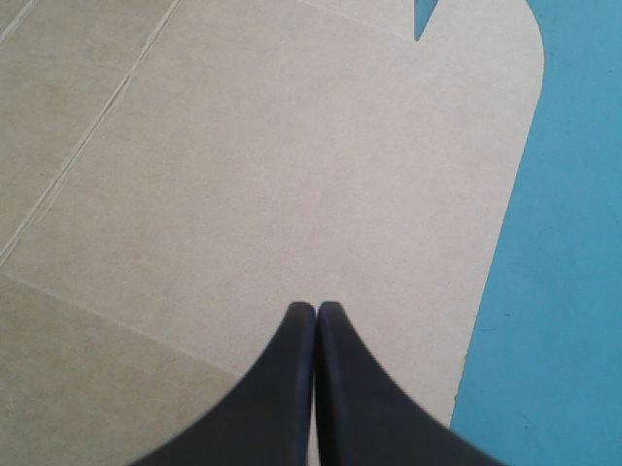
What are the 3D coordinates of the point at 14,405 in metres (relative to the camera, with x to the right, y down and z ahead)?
(-0.162, 0.107, 0.265)

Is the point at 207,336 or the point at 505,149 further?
the point at 505,149

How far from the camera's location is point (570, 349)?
0.297 metres

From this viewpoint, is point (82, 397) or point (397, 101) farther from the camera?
point (397, 101)

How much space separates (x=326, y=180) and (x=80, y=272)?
0.165 m

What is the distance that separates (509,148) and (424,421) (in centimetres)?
31.2

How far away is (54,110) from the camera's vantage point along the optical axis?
0.333 m

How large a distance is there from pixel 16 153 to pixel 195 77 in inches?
5.10

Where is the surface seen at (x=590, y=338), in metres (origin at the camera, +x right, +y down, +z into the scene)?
(0.174, 0.079, 0.300)

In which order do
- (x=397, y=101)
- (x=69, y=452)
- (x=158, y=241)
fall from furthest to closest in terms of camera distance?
(x=397, y=101) → (x=158, y=241) → (x=69, y=452)

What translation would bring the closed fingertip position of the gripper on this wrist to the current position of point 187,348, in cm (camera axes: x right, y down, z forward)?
(-7.3, 4.8, 16.0)

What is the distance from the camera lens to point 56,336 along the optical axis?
0.918ft

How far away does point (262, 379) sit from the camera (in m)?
0.083

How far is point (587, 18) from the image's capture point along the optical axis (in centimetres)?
39.5

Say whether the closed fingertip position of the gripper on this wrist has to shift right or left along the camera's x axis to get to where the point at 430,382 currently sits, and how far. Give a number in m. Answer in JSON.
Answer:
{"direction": "right", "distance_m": 0.069}

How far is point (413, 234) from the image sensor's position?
31.8cm

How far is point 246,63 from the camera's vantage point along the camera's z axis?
358 mm

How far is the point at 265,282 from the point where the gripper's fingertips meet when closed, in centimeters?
18.0

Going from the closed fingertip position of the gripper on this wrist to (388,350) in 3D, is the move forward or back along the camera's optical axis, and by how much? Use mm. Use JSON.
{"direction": "forward", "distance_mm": 167}

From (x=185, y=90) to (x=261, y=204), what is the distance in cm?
10.4

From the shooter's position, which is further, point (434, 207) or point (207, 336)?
point (434, 207)

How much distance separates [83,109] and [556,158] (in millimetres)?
334

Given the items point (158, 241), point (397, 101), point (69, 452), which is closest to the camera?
point (69, 452)

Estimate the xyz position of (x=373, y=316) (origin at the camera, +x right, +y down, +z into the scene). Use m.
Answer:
(0.039, 0.066, 0.296)

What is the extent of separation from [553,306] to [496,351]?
0.163ft

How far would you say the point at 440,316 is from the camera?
299 mm

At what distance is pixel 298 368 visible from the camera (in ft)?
0.285
